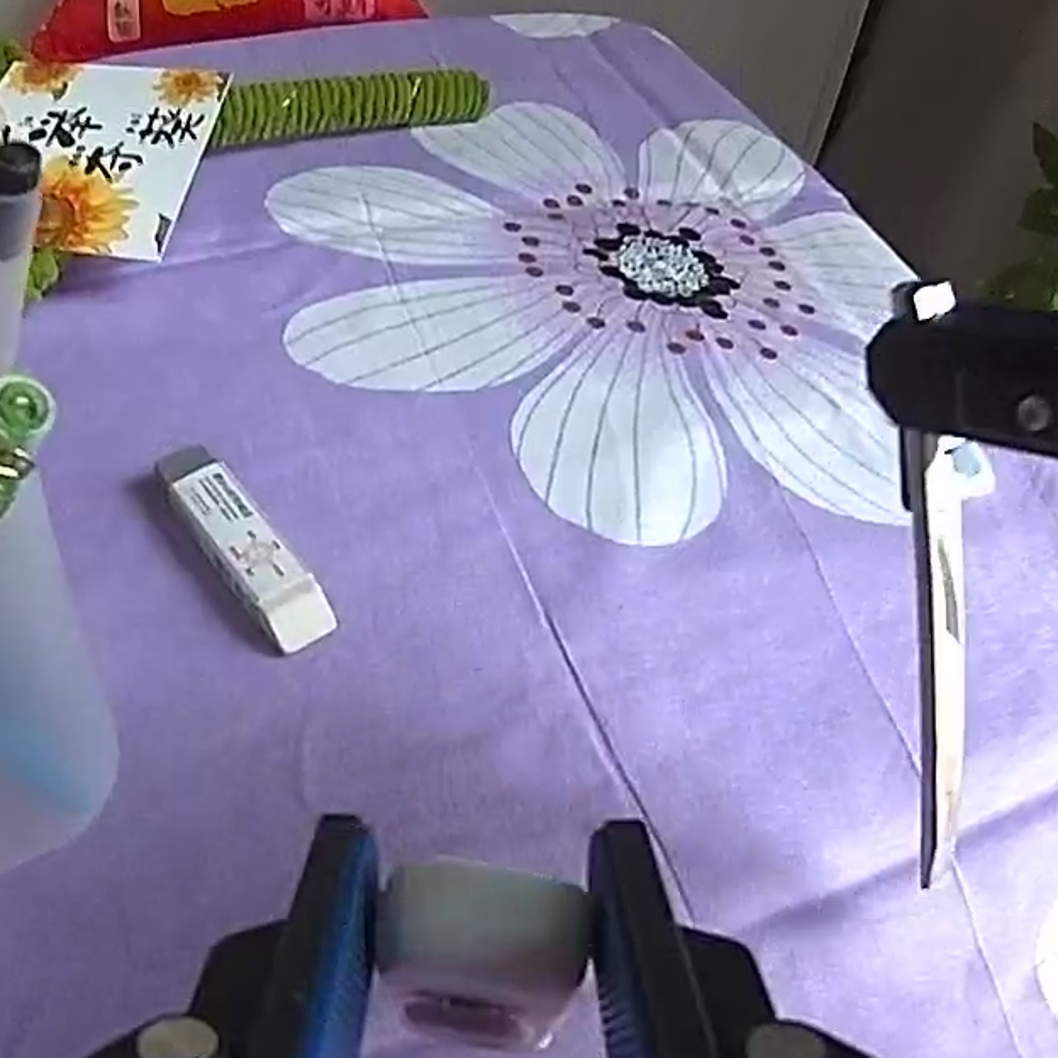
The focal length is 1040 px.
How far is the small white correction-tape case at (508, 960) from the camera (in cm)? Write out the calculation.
True size ~ 2.3 cm
Edge pixels: (376, 933), (582, 975)
Apparent size = sqrt((582 - 376)**2 + (975 - 933)**2) = 210 px
Distance from the camera = focal length * true size / apparent size = 1040 * 2.3 / 210 = 11.4 cm
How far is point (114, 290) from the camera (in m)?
0.312
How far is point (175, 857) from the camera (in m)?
0.209
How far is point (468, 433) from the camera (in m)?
0.293
